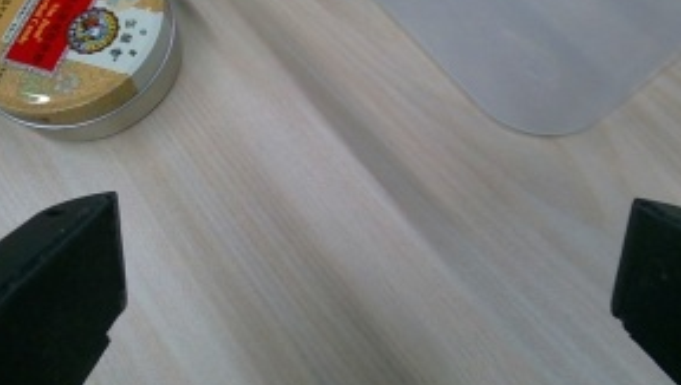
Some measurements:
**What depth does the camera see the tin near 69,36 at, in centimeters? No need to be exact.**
Approximately 16 centimeters

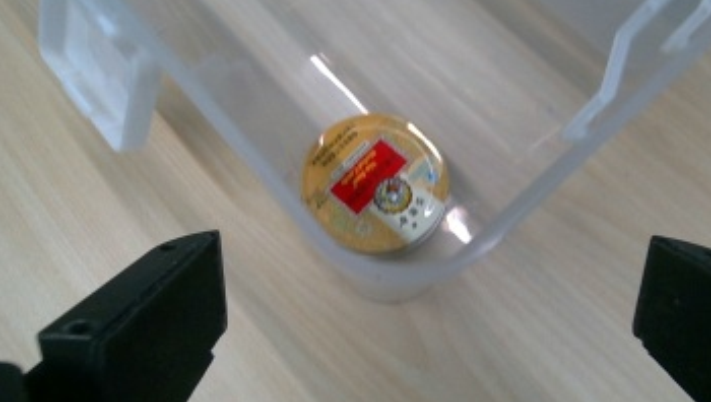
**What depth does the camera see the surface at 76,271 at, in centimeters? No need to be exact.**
Approximately 23 centimeters

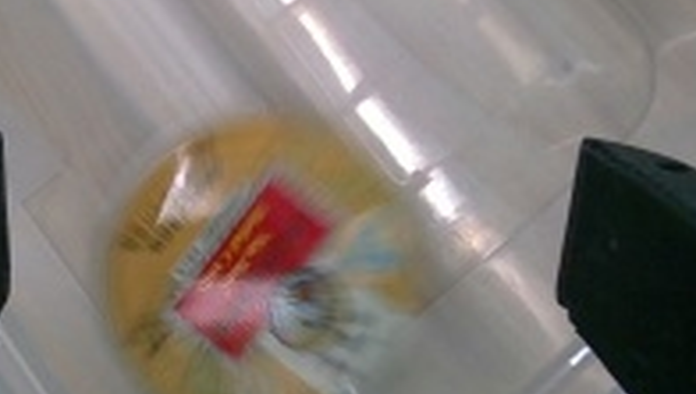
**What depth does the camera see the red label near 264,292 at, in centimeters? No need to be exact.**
Approximately 21 centimeters

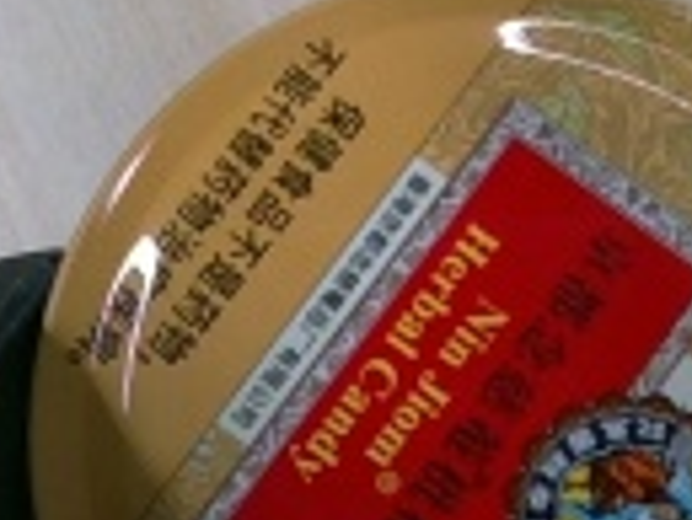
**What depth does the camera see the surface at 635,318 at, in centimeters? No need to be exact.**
Approximately 7 centimeters

